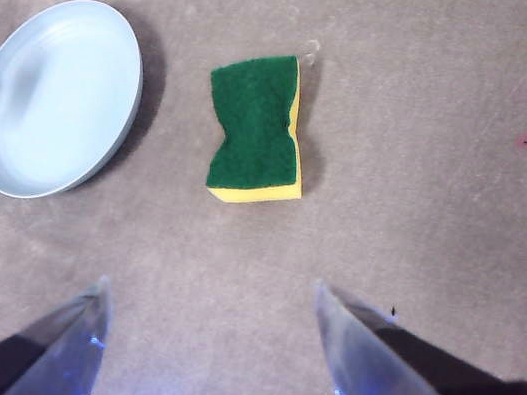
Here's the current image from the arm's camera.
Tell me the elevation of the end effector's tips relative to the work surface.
The tips are 7.5 inches up.

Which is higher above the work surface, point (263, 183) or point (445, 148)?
Point (263, 183) is higher.

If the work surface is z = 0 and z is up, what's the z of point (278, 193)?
Its height is 0.7 inches.

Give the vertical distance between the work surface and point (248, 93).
It's 1.4 inches up.

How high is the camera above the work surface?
The camera is at 12.4 inches.

